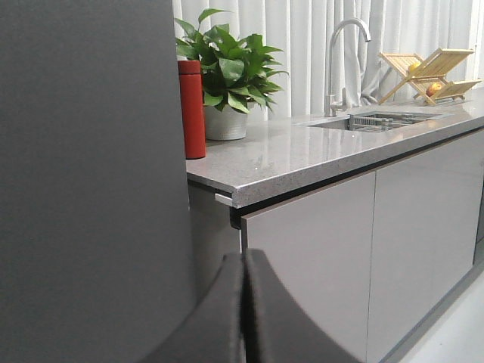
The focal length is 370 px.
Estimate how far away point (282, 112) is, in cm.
164.3
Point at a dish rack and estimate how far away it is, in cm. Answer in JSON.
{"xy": [432, 69], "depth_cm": 198.2}
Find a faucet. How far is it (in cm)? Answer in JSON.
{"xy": [331, 105], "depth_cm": 164.9}
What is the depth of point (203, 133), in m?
0.919
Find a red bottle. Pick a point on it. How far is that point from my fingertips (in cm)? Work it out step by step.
Where the fingertips would meet: pixel (247, 274), depth ≈ 11.7 cm
Red bottle: pixel (189, 68), depth ≈ 84.3 cm
Forward = object depth − fingertip depth = 84.3 − 11.7 = 72.6 cm
Right of the fingertips ≈ -12.7 cm
Down from the fingertips ≈ -27.1 cm
Straight-line distance = √(forward² + right² + down²) = √(72.6² + (-12.7)² + (-27.1)²) = 78.5 cm
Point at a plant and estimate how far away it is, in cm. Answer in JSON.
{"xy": [237, 69], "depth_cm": 101.7}
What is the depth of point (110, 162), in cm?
51.6
